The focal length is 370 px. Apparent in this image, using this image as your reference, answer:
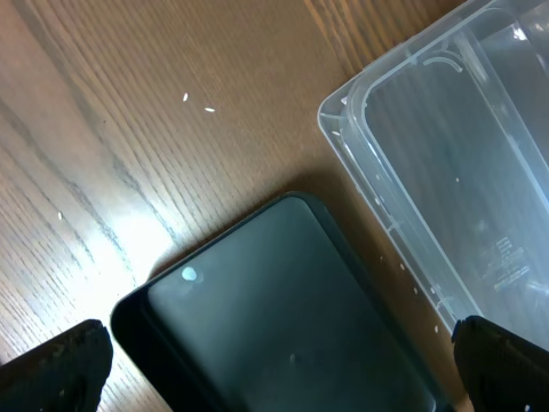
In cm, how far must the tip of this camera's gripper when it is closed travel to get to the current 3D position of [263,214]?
22.0

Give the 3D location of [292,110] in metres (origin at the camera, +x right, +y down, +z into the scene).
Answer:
(0.014, -0.077, 0.302)

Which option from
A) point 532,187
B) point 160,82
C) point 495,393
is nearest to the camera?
point 495,393

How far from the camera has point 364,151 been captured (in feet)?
1.009

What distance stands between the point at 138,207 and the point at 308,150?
148mm

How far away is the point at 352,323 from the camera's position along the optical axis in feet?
1.084

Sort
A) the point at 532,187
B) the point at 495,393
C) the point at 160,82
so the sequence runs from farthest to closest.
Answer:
the point at 532,187
the point at 160,82
the point at 495,393

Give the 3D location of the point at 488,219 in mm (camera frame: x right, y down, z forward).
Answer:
(187, 11, 319)

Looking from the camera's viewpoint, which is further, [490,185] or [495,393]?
[490,185]

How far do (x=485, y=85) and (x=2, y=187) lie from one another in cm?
40.5

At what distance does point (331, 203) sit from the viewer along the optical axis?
31.4 centimetres

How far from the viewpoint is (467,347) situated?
0.296 ft

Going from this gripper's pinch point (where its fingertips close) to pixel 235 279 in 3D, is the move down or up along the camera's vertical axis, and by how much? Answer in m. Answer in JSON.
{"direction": "down", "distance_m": 0.030}

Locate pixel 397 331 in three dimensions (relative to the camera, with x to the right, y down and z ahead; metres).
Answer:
(0.111, 0.113, 0.333)

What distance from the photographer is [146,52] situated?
0.955ft

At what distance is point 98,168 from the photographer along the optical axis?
304 mm

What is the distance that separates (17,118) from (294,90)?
22.2 cm

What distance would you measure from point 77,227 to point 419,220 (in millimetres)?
289

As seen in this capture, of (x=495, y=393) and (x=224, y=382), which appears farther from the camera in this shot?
(x=224, y=382)

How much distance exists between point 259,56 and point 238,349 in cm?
25.0

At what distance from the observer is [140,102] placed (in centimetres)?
29.7

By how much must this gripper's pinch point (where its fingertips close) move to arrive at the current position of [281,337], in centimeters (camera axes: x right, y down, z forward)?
(0.6, 8.3, 23.5)

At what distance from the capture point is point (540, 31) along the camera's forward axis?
0.297 metres

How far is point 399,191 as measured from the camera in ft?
1.026

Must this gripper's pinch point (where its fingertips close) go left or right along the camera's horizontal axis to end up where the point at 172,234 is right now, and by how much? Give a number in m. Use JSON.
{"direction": "left", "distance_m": 0.086}

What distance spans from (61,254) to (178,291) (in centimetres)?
10.3

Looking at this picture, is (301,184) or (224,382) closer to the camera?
(301,184)
